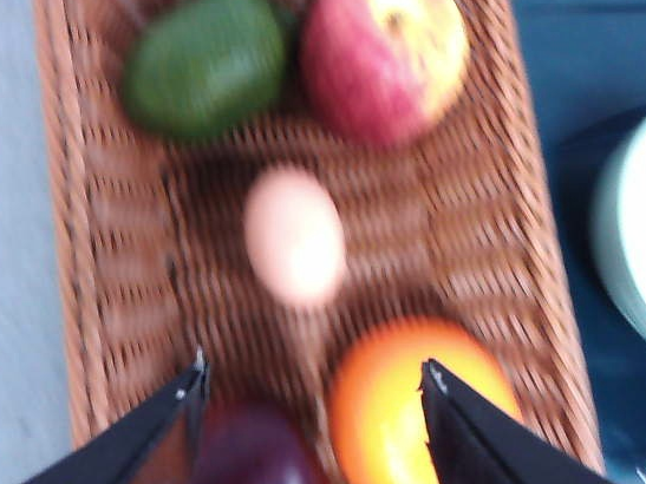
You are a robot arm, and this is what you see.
Query: Compared with the surface at 45,115, is the surface at 354,316 closer to the camera? Return a boolean.
Result: false
Query: What distance is the surface at 585,44 from the camera at?
Result: About 32.1 centimeters from the camera.
Query: Could you figure out which of the surface at 28,278 and the surface at 224,54 is farther away?
Result: Looks like the surface at 28,278.
Query: The surface at 532,244 is how far from the camera?
Result: 22.9 centimeters.
Query: Depth reading at the surface at 501,345?
Result: Around 24.3 centimeters.
Query: Estimate the distance that separates the surface at 501,345 and the surface at 224,54.
Result: Roughly 17.3 centimeters.
